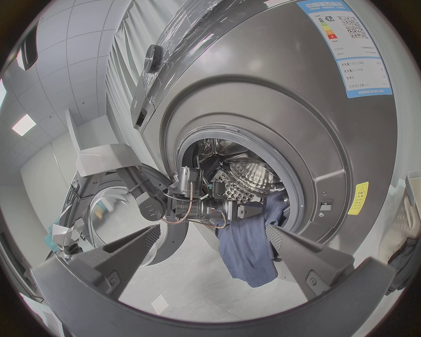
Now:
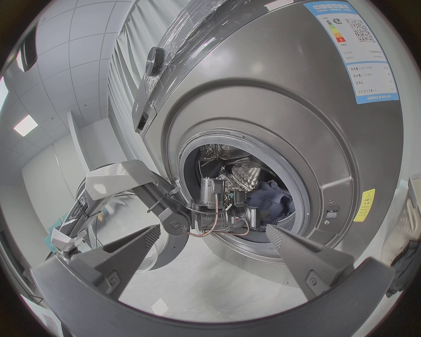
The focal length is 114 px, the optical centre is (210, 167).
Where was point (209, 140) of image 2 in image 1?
[206, 134]
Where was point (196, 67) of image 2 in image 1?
[193, 64]
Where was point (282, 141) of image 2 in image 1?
[276, 135]
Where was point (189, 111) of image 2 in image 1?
[187, 106]
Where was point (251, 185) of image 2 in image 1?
[249, 180]
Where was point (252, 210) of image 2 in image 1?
moved
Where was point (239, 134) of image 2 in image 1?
[234, 128]
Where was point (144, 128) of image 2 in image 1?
[143, 124]
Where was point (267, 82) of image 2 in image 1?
[260, 78]
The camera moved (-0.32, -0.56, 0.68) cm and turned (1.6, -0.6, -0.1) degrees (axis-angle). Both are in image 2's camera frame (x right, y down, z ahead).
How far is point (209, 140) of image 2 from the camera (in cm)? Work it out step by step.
Match in image 1: (206, 134)
Lens distortion: small
Corrected for the turn = (206, 134) rotated by (-1.6, 0.6, 0.1) degrees = (207, 137)
Parallax in y = 137 - 140 = -3 px, too small to triangulate
Estimated depth ≈ 18.6 cm
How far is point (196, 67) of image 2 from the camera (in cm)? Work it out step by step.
Match in image 1: (193, 64)
Lens distortion: too large to triangulate
Estimated depth ≈ 12.5 cm
